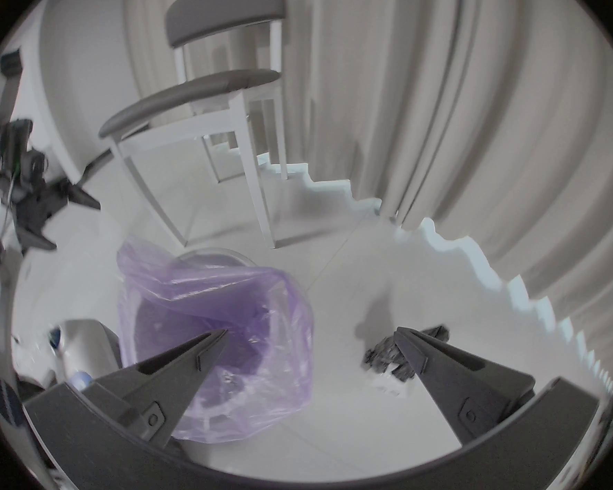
Query: What's the distance to the point at (156, 232) from the camera position?
[a] 198 mm [b] 608 mm [c] 347 mm
Result: [b] 608 mm
Query: Is the point at (277, 224) at less than 410 mm from the camera?
[a] Yes [b] No
Result: [b] No
Query: Range to the point at (404, 298)?
[a] 852 mm [b] 445 mm
Result: [b] 445 mm
Query: Let me know the depth of the point at (328, 252).
[a] 543 mm [b] 958 mm
Result: [a] 543 mm
Query: How far is it from the point at (354, 207) over to the point at (328, 252)?
[a] 443 mm [b] 235 mm
Result: [b] 235 mm
Query: From the camera, how far is the point at (354, 207)?
[a] 341 mm [b] 663 mm
Result: [b] 663 mm
Query: How far into the scene is the point at (404, 116), counting from the camera?
[a] 570 mm [b] 402 mm
Result: [b] 402 mm
